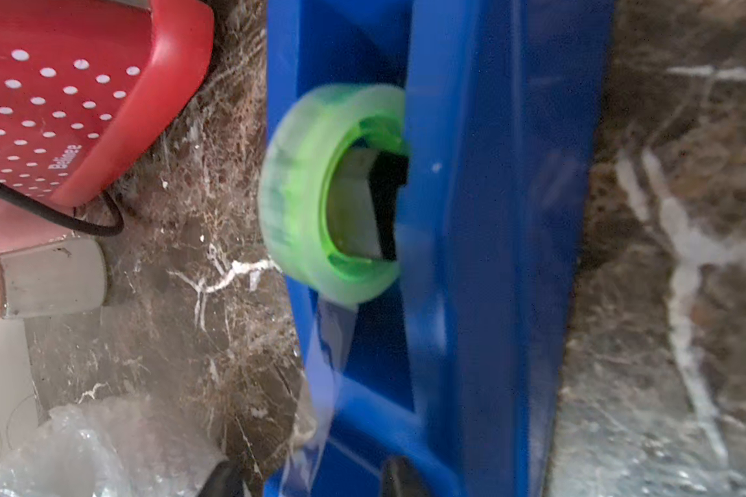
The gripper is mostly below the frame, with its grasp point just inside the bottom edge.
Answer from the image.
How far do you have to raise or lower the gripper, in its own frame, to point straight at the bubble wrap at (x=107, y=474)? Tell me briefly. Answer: Move the gripper 10.1 cm down.
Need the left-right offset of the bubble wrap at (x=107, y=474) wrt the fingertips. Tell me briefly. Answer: Estimate: 9.8 cm left.
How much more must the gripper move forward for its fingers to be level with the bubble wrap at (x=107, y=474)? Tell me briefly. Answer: That'd be 7.4 cm.
